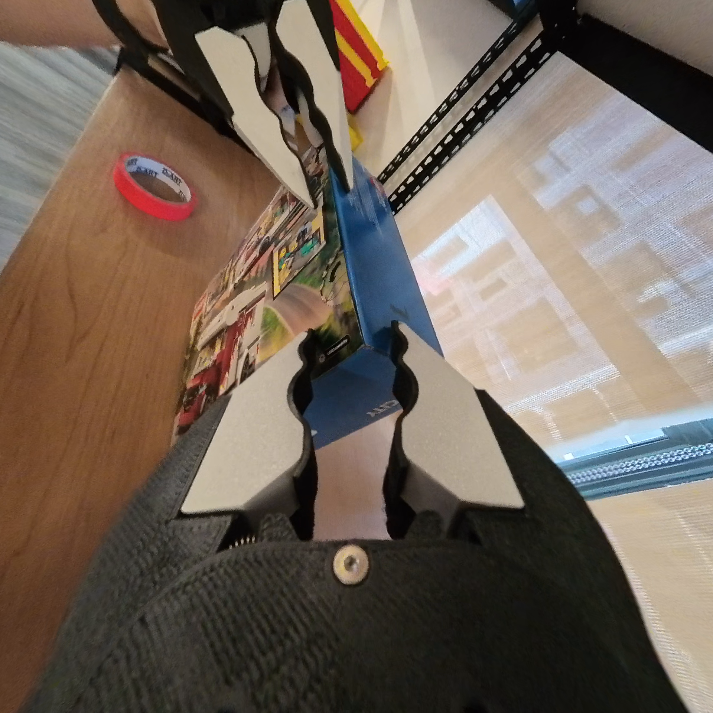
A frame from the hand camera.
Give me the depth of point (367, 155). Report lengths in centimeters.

around 102.7 cm

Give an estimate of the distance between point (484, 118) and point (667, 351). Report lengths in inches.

around 24.5 in

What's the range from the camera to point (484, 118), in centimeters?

around 68.2 cm

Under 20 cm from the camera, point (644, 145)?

no

